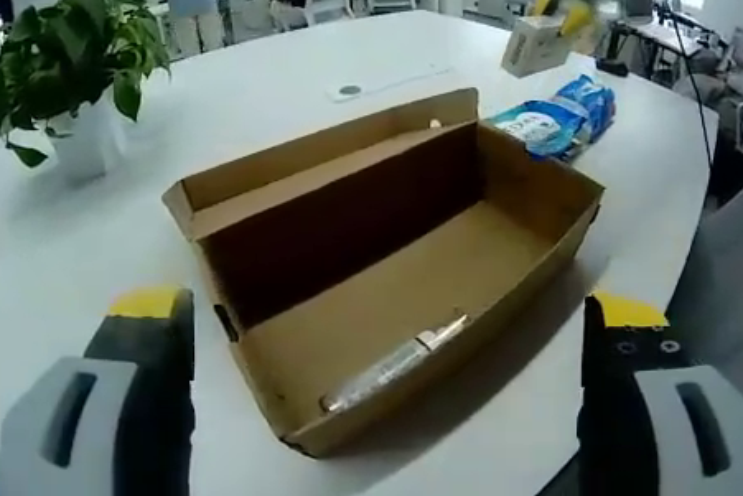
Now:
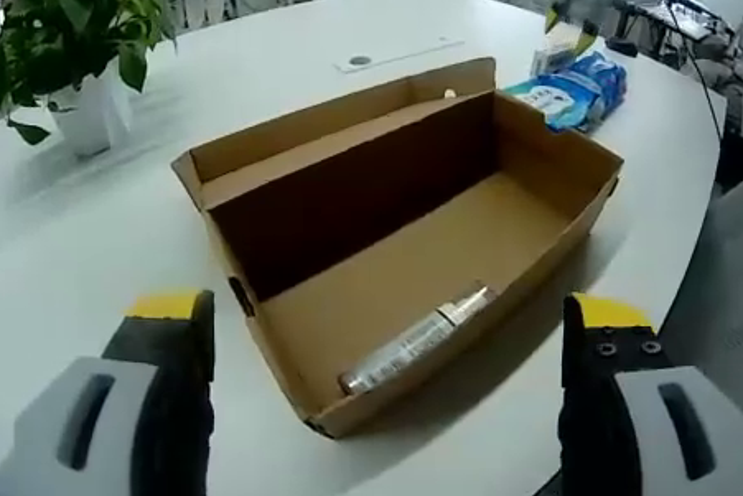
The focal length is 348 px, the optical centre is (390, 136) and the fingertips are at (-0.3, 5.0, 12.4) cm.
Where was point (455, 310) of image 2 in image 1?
[434, 338]
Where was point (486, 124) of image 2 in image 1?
[470, 153]
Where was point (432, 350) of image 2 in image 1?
[407, 374]
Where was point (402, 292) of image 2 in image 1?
[385, 319]
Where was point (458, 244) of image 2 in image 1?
[441, 272]
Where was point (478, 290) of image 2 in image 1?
[457, 318]
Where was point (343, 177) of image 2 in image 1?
[330, 207]
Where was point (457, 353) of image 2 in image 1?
[436, 377]
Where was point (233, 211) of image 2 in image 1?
[221, 241]
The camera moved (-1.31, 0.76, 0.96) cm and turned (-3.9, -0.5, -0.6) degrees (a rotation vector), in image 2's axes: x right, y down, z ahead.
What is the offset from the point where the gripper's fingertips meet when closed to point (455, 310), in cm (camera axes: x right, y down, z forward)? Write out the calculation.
Same point in image 1: (434, 338)
Lens distortion: too large to triangulate
Depth ~ 21.3 cm
Right of the camera ~ 4.4 cm
Down from the camera ~ 11.8 cm
From the fingertips = (right, down, depth) - fingertips = (4.4, 11.8, 21.3) - (-0.3, 5.0, 12.4) = (4.7, 6.8, 8.9) cm
Between the fingers? no
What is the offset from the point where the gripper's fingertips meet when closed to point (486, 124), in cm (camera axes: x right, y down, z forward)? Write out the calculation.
Same point in image 1: (470, 153)
Lens distortion: too large to triangulate
Depth ~ 35.0 cm
Right of the camera ~ 9.9 cm
Down from the camera ~ -1.2 cm
From the fingertips = (right, down, depth) - fingertips = (9.9, -1.2, 35.0) - (-0.3, 5.0, 12.4) = (10.2, -6.2, 22.6) cm
Between the fingers? no
